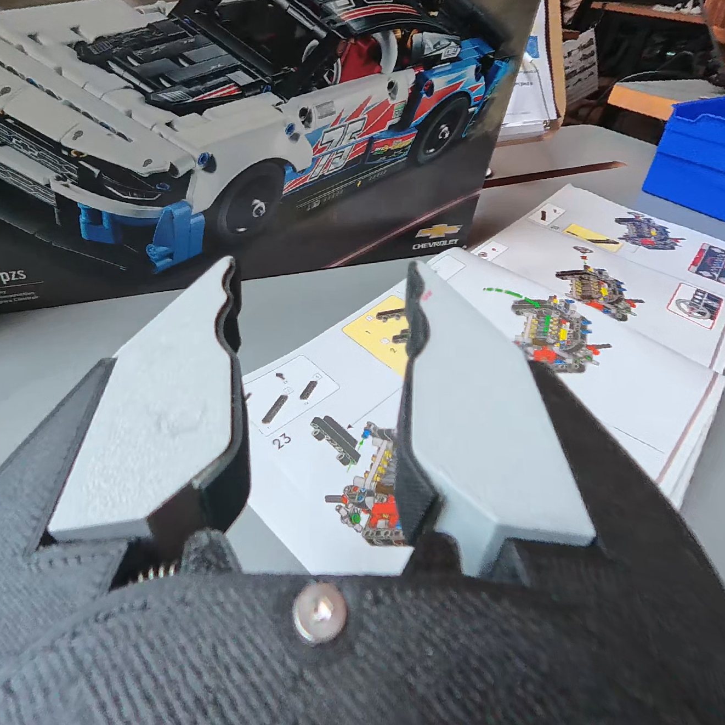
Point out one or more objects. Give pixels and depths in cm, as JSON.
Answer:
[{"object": "booklet", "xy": [596, 324], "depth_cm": 32.1}]

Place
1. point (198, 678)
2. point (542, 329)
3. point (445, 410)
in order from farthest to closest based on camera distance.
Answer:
point (542, 329) → point (445, 410) → point (198, 678)

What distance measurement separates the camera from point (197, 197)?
269mm

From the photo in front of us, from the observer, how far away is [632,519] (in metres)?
0.070

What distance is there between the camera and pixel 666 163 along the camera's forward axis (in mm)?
538

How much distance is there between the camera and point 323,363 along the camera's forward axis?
274 mm

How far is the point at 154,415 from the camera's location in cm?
7.8

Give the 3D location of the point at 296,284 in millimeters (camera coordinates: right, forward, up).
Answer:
(-54, 334, 63)

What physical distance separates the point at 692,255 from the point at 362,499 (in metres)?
0.428

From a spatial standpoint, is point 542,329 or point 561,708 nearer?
point 561,708

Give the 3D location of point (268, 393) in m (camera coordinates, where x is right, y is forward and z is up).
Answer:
(-0.055, 0.252, -0.015)

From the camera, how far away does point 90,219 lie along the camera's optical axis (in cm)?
24.8

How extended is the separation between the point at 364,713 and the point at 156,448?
0.153ft

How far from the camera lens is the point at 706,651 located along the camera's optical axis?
0.059 meters

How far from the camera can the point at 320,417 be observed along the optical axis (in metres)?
0.247

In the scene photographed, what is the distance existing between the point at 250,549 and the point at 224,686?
0.158m

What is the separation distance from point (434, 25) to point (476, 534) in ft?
0.997

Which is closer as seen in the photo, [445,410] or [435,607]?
[435,607]
